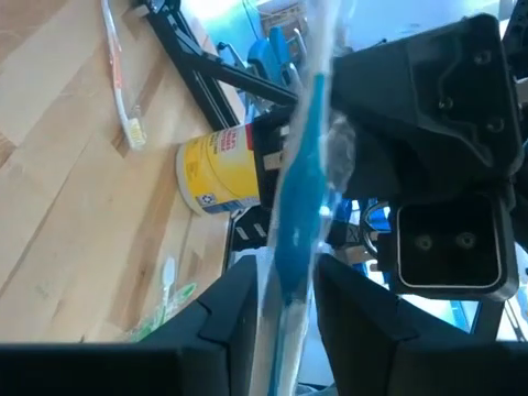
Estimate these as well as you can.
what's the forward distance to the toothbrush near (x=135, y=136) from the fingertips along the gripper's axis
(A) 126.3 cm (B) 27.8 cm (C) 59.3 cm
(B)
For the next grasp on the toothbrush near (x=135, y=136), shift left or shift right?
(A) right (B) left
(B)
